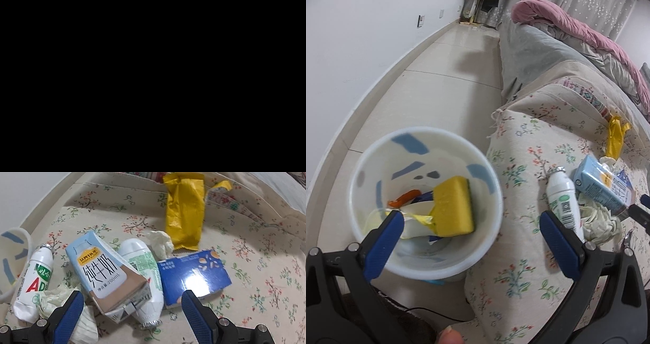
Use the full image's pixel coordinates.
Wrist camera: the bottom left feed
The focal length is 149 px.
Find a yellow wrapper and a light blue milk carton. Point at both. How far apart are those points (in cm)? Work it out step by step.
Yellow wrapper: pixel (184, 213), depth ≈ 20.3 cm
Light blue milk carton: pixel (105, 266), depth ≈ 14.6 cm
Gap across the image ≈ 12.5 cm
Depth gap = 20.3 − 14.6 = 5.7 cm
Straight-line distance = √(gap across the image² + depth gap²) = √(12.5² + 5.7²) = 13.7 cm
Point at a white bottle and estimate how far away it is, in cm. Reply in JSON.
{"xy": [36, 278], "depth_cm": 16.1}
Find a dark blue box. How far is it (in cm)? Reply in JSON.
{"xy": [194, 275], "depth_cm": 16.8}
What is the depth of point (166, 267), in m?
0.176
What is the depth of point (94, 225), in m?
0.248
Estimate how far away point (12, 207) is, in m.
0.518
